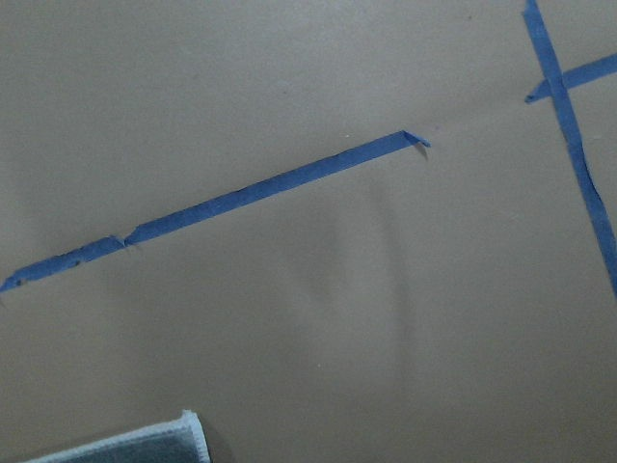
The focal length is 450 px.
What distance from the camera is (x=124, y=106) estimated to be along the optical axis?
0.267m

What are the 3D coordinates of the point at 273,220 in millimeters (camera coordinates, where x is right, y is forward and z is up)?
(-22, 267, 6)

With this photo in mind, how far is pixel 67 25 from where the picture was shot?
0.876 feet

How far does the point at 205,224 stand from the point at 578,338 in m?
0.232

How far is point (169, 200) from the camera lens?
268mm

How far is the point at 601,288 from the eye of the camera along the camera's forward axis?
263mm

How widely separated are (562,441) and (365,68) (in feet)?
0.826

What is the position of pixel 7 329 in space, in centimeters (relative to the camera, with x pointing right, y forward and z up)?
(-18.6, 27.4, -6.1)

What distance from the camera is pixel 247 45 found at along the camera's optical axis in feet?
0.867

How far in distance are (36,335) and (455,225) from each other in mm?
263

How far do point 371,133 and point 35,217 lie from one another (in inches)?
8.26

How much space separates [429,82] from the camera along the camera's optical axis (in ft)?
0.858

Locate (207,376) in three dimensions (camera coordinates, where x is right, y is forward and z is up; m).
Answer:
(-0.062, 0.271, -0.089)

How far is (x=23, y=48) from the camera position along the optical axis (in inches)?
10.56

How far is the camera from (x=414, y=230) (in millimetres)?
265

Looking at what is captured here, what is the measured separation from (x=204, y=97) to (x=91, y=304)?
0.143 m

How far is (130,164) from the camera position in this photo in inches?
10.57

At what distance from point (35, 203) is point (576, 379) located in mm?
343
